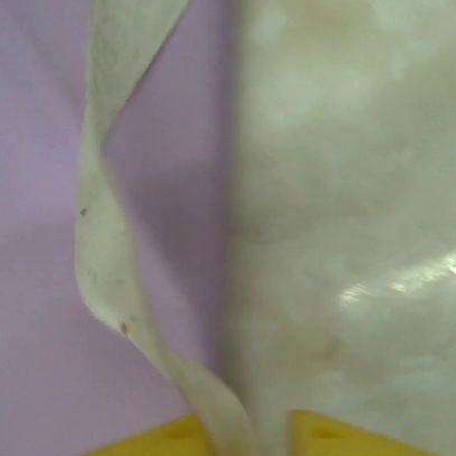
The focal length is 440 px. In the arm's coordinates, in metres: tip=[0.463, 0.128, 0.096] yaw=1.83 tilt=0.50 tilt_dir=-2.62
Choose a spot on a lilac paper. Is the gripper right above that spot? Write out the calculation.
Lilac paper: pixel (9, 383)
Going straight down, the gripper lands at: (282, 361)
Gap right in the picture: about -0.111 m
Gap up in the picture: about -0.010 m
Picture right, in the arm's axes = (cos(yaw), sin(yaw)) = (cos(1.83), sin(1.83)) = (-0.256, 0.967)
Picture up, in the arm's axes = (-sin(yaw), cos(yaw)) = (-0.967, -0.256)
Move = gap right * picture right + gap up * picture up = -0.111 * (-0.256, 0.967) + (-0.010) * (-0.967, -0.256) = (0.038, -0.105) m
New position = tip + move = (0.463, 0.128) + (0.038, -0.105) = (0.501, 0.023) m
Distance to move = sqrt(0.038^2 + (-0.105)^2) = 0.112 m
Lined up (within 0.02 m)? 0.112 >= 0.02, so no
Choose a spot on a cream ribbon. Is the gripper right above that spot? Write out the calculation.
Cream ribbon: pixel (134, 20)
Going straight down, the gripper lands at: (282, 361)
Gap right in the picture: about -0.056 m
Gap up in the picture: about 0.134 m
Picture right, in the arm's axes = (cos(yaw), sin(yaw)) = (cos(1.83), sin(1.83)) = (-0.256, 0.967)
Picture up, in the arm's axes = (-sin(yaw), cos(yaw)) = (-0.967, -0.256)
Move = gap right * picture right + gap up * picture up = -0.056 * (-0.256, 0.967) + 0.134 * (-0.967, -0.256) = (-0.115, -0.088) m
New position = tip + move = (0.463, 0.128) + (-0.115, -0.088) = (0.348, 0.040) m
Distance to move = sqrt((-0.115)^2 + (-0.088)^2) = 0.145 m
Lined up (within 0.02 m)? 0.145 >= 0.02, so no
